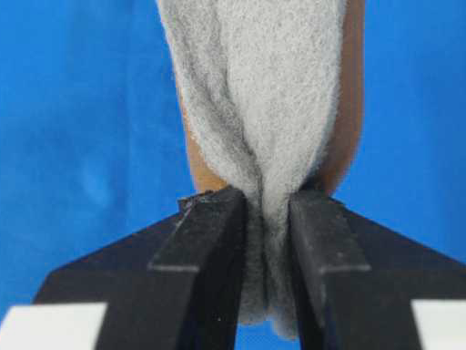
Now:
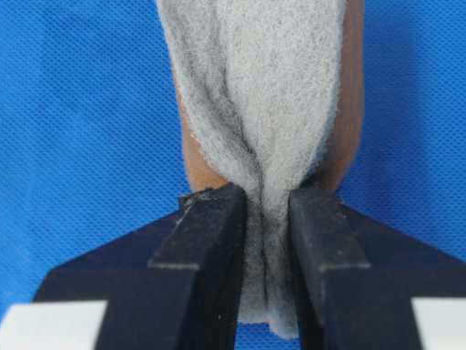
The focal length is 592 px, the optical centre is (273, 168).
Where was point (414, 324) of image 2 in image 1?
on the gripper
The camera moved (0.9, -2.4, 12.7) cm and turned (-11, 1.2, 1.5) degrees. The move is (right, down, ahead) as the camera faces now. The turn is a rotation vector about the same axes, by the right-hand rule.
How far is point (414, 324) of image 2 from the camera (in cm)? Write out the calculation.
Same point in image 1: it moves with the camera, so can't triangulate
Estimated depth ≈ 7.3 cm
